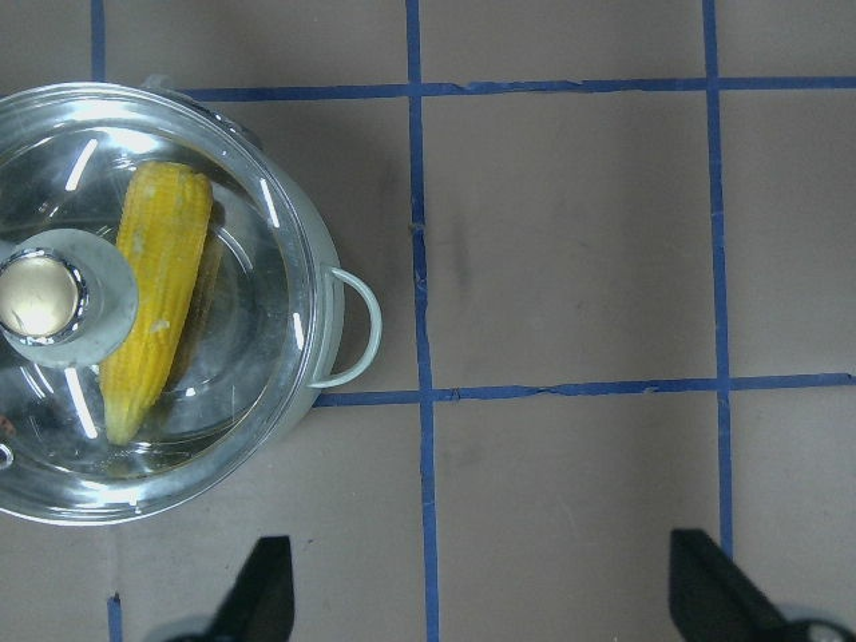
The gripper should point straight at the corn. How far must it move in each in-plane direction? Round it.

19 centimetres to the left / 5 centimetres up

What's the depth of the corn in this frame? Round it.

39 centimetres

